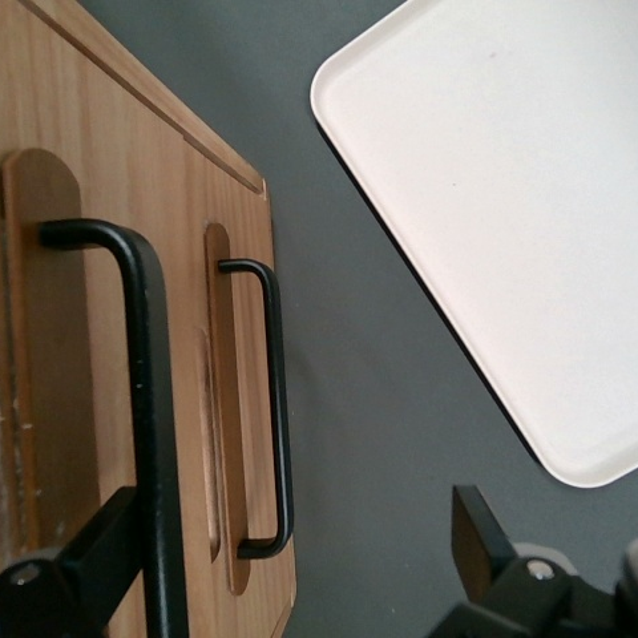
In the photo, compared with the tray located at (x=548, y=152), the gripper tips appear lower.
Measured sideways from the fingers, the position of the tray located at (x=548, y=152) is 17.1 cm to the right.
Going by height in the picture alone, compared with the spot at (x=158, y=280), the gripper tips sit lower.
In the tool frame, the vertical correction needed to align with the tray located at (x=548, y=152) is 14.7 cm up.
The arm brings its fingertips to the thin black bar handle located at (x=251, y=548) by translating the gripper 3.3 cm to the left, 9.0 cm down and 11.8 cm forward.
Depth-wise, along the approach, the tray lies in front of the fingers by 24.4 cm.
